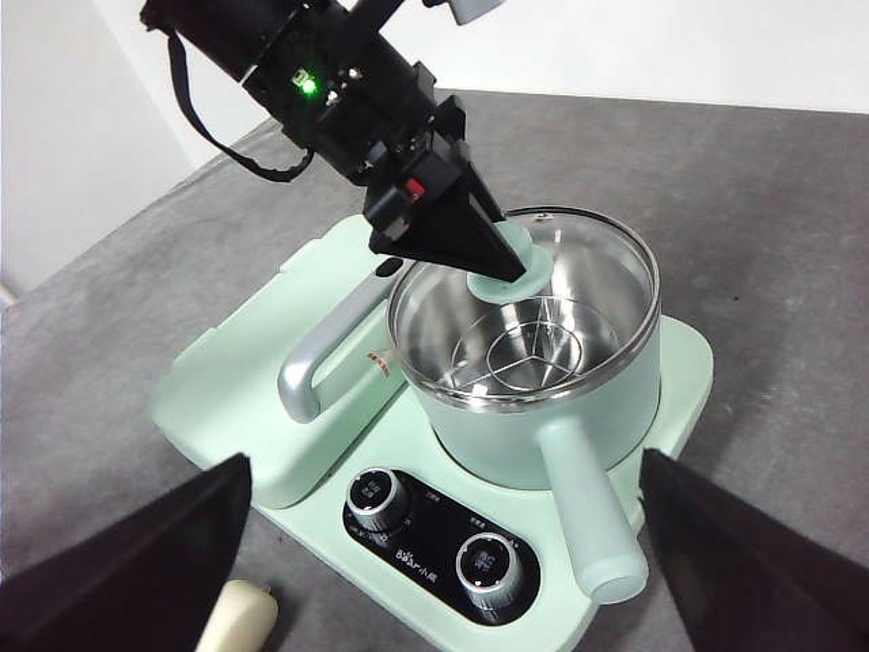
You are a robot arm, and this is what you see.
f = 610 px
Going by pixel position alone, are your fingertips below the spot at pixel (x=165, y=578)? No.
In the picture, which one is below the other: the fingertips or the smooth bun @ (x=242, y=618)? The smooth bun @ (x=242, y=618) appears below the fingertips in the picture.
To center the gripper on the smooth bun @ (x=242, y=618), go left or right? Left, no doubt.
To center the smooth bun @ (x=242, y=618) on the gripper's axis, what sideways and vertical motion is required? It's 12.6 cm to the left and 23.5 cm down in the gripper's frame.
